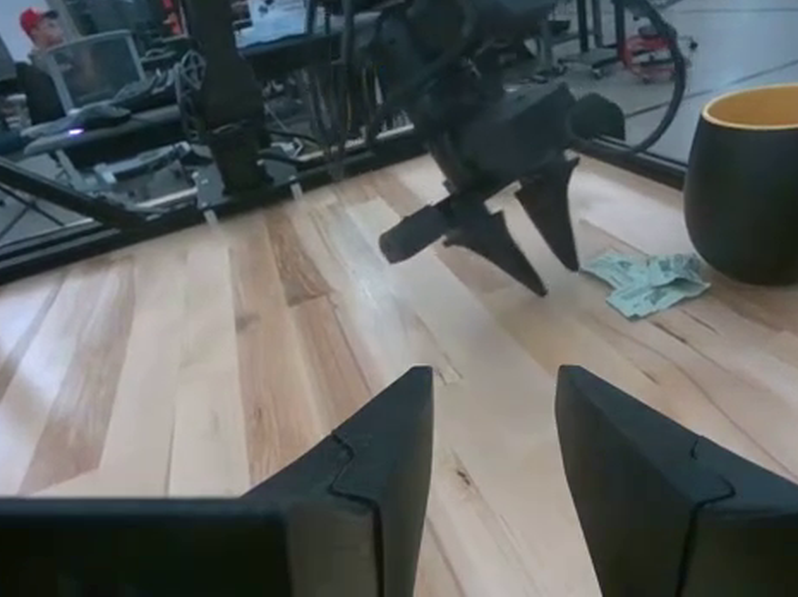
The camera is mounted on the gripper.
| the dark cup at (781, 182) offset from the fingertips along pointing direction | 8.3 inches |
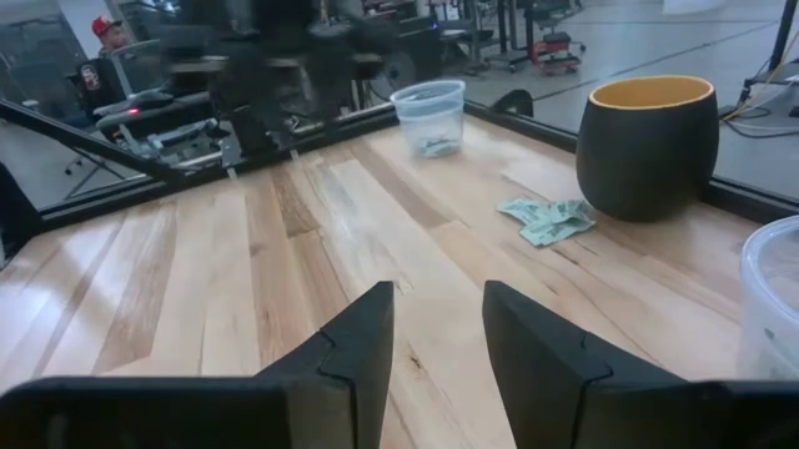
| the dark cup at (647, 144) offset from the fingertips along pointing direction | 8.3 inches |
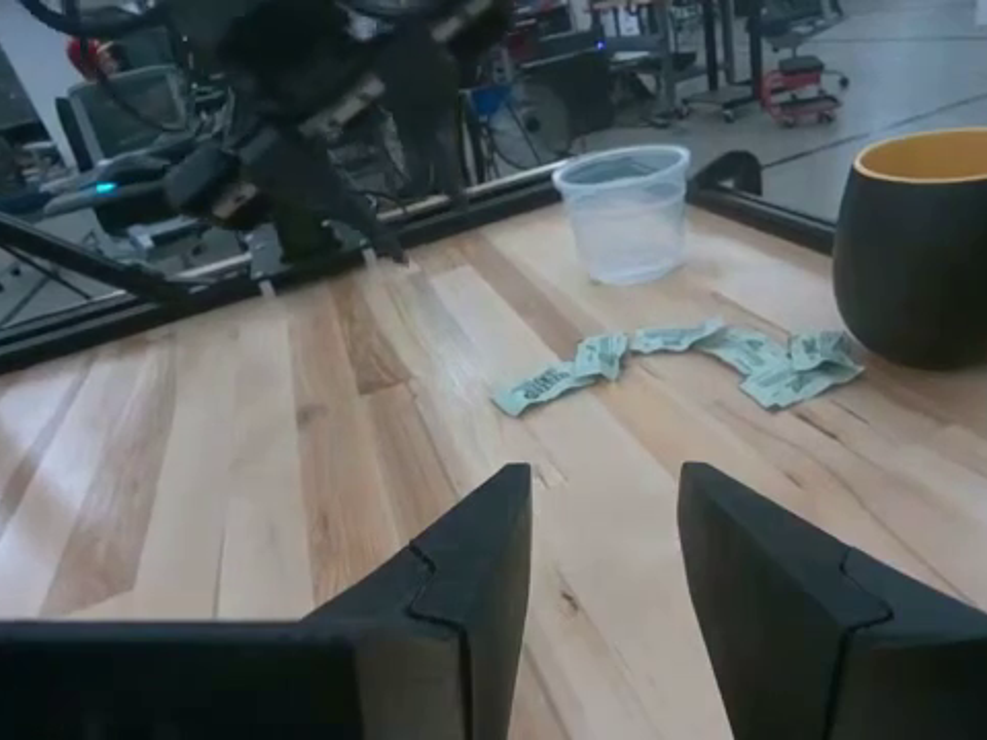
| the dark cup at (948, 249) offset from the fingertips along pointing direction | 8.3 inches |
